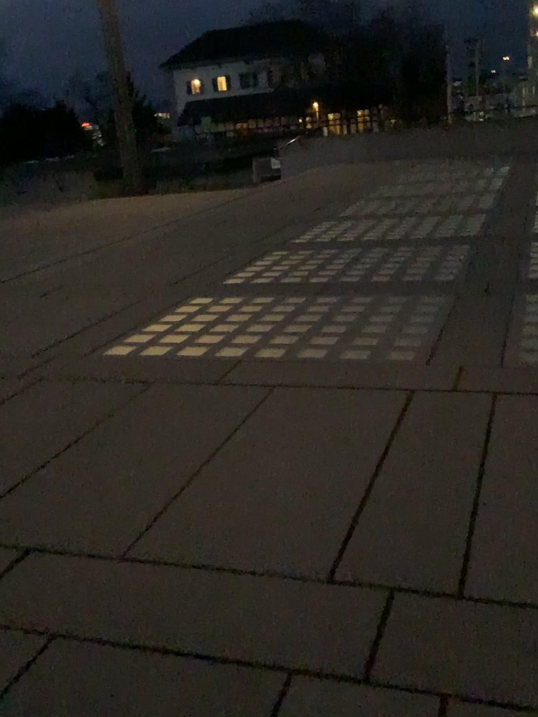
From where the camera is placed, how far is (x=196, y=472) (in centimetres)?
331

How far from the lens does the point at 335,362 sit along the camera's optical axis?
14.8ft

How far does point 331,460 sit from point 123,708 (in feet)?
4.88

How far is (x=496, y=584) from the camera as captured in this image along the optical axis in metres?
2.33

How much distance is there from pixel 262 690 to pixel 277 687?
0.13 feet

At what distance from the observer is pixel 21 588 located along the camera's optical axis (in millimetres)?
2599

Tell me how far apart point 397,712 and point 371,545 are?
75cm

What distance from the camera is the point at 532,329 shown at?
15.3 feet

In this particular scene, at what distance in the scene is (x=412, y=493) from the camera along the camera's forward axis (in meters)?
2.93

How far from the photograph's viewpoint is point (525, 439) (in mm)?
3256

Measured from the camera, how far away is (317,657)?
2128mm

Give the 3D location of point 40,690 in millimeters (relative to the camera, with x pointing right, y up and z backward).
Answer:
(-614, -891, -2127)

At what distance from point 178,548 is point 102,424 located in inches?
52.8

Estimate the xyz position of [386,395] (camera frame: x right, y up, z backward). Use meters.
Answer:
(0.59, -0.19, -3.93)

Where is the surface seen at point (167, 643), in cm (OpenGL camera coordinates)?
(-29, -81, -226)

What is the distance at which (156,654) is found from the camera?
2.22m

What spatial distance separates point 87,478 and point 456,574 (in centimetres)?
164
